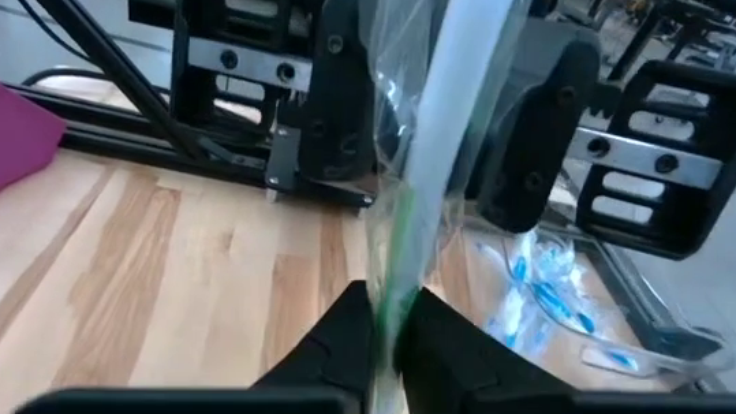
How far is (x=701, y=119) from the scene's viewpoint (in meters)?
0.143

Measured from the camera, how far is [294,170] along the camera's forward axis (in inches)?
19.52

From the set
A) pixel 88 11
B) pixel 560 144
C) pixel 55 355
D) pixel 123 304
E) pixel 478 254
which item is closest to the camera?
pixel 560 144

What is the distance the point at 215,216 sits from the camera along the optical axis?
0.444m

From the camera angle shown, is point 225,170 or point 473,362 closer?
point 473,362

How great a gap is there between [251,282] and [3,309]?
184 millimetres

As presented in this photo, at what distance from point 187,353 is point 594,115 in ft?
1.001

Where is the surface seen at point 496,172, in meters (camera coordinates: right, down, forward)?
(0.037, -0.010, 0.132)

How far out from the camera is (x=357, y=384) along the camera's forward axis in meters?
0.059

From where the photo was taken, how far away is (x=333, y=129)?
0.439 ft

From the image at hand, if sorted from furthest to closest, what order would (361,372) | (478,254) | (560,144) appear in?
(478,254) → (560,144) → (361,372)

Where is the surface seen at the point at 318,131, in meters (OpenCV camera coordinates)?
(-0.015, -0.023, 0.135)

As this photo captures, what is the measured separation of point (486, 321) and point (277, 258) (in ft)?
0.686

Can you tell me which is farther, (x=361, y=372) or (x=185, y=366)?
(x=185, y=366)

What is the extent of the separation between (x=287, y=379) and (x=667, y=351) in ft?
1.783

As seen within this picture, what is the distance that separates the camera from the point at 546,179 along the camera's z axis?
0.427ft

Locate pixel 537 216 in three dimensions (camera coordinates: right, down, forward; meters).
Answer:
(0.050, 0.003, 0.134)

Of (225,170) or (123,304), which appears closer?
(123,304)

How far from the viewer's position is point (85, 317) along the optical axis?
1.039ft

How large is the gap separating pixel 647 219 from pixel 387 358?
0.112 m

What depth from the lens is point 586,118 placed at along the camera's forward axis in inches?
5.72

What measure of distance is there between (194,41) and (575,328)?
1.298ft

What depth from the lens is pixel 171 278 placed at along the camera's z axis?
0.369 metres
